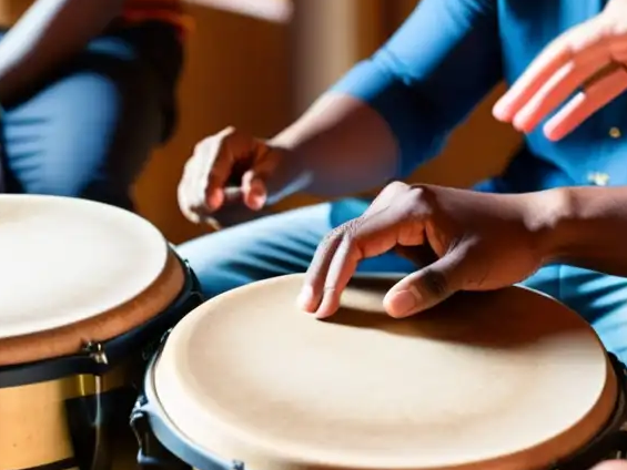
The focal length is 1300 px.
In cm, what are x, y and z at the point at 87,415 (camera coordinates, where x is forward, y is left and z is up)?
(113, 20, -16)

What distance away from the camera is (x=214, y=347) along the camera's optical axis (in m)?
1.10

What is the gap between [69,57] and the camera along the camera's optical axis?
6.55ft

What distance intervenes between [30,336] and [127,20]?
1.10 metres

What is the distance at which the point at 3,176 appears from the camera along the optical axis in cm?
168

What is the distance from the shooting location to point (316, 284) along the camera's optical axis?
116cm

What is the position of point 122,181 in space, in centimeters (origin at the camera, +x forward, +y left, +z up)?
(189, 28, 8)

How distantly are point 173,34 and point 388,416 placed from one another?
128cm

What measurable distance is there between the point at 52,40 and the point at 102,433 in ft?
3.29

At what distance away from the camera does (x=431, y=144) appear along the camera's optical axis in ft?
5.63

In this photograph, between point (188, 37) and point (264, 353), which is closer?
point (264, 353)

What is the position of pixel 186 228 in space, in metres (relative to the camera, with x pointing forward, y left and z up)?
(2.52, 0.25, 0.01)

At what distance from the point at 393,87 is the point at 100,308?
25.8 inches

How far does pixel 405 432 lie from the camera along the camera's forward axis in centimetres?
97

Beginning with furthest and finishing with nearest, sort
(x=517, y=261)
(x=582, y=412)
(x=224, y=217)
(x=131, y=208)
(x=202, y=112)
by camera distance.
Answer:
(x=202, y=112) → (x=131, y=208) → (x=224, y=217) → (x=517, y=261) → (x=582, y=412)

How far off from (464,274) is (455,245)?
36 millimetres

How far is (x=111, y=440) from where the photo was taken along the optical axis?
116 centimetres

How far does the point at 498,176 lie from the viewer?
1671 millimetres

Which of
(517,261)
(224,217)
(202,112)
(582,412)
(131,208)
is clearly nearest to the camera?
(582,412)

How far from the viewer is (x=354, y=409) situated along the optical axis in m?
1.00

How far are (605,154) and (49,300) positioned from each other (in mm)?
700

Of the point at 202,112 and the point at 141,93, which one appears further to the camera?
the point at 202,112

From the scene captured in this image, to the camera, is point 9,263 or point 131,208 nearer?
point 9,263
